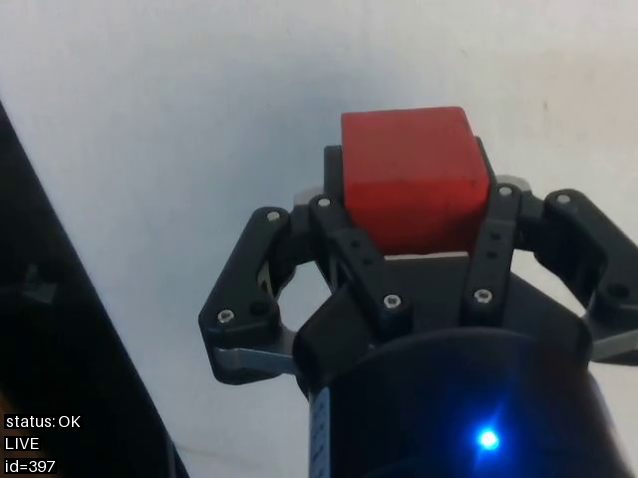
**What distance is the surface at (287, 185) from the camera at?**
398 millimetres

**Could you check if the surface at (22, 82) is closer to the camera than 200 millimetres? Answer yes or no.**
no

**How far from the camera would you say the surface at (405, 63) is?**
339 millimetres

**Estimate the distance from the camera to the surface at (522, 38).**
325 millimetres

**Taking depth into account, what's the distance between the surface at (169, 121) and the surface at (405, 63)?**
149 millimetres

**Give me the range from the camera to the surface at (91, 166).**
406 millimetres

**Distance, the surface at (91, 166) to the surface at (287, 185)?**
132 millimetres

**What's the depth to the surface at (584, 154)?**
364 millimetres

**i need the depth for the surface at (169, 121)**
378 millimetres

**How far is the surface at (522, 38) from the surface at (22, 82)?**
292 millimetres

